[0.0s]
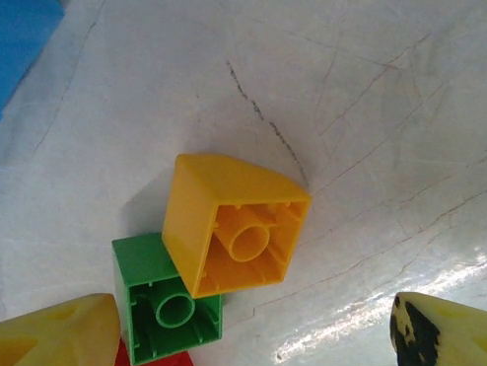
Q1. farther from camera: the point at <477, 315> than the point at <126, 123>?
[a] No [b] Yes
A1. a

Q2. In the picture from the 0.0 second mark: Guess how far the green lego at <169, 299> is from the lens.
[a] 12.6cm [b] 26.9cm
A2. a

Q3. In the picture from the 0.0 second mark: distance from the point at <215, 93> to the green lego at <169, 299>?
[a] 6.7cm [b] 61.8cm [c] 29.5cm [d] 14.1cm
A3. a

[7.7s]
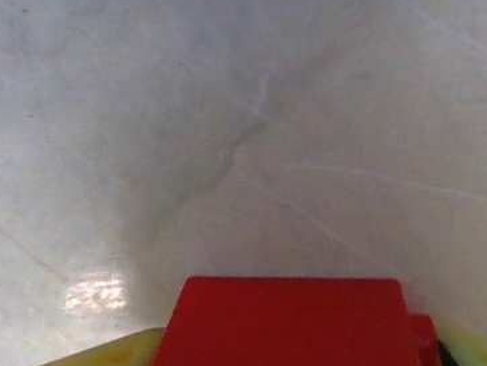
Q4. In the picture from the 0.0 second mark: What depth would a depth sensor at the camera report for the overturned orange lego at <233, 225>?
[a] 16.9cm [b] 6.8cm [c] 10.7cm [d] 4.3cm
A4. c

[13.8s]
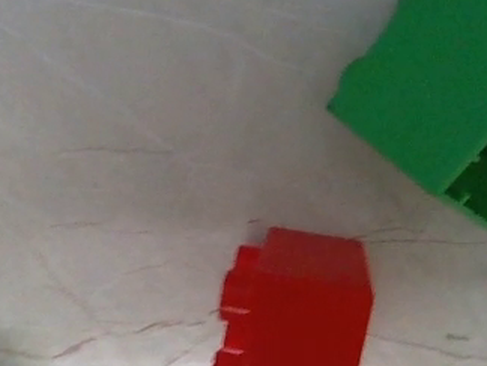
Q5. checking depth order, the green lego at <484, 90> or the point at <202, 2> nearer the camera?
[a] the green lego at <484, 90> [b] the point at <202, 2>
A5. a

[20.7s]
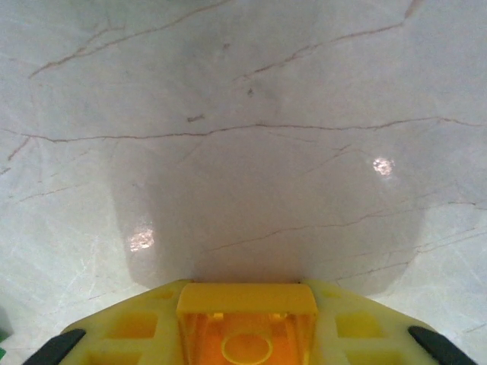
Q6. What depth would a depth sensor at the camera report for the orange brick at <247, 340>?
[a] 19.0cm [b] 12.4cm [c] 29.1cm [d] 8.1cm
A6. d

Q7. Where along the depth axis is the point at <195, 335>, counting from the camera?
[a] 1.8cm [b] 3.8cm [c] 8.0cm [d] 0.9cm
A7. c

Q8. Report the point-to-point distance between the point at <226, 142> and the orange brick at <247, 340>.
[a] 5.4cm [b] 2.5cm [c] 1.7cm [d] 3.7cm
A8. a

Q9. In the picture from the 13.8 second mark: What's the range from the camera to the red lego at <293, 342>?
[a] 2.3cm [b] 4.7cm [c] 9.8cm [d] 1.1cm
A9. c

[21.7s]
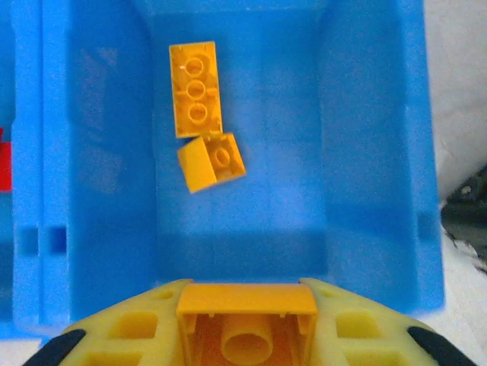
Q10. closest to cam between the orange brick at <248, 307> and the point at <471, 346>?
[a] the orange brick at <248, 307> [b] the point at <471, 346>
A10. a

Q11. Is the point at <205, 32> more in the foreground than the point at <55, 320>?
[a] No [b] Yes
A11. a

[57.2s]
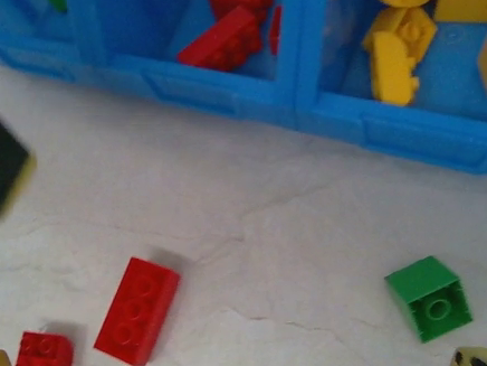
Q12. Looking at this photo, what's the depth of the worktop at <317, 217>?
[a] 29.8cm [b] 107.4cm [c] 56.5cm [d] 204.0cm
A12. a

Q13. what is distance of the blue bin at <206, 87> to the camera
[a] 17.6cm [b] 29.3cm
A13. b

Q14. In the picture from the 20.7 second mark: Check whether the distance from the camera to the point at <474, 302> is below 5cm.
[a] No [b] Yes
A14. a

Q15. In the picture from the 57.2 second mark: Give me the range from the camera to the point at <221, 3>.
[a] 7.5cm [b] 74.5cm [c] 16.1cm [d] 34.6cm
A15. d

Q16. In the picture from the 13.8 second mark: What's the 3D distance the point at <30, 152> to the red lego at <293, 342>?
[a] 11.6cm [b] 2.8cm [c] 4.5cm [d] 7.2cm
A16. d

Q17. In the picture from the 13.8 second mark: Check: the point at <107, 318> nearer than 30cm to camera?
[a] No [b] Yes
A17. b

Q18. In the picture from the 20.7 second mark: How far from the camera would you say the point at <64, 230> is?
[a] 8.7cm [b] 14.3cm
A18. a

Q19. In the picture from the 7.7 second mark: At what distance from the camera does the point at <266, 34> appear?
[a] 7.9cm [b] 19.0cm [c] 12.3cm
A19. a

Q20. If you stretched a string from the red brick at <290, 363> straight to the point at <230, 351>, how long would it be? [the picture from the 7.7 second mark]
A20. 0.9cm

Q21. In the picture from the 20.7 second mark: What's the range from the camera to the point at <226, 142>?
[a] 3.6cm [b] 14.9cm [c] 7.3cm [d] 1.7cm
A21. c

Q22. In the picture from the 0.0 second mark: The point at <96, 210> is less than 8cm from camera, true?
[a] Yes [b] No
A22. b

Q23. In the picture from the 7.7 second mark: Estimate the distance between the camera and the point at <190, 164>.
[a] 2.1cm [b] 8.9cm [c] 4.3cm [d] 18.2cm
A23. b

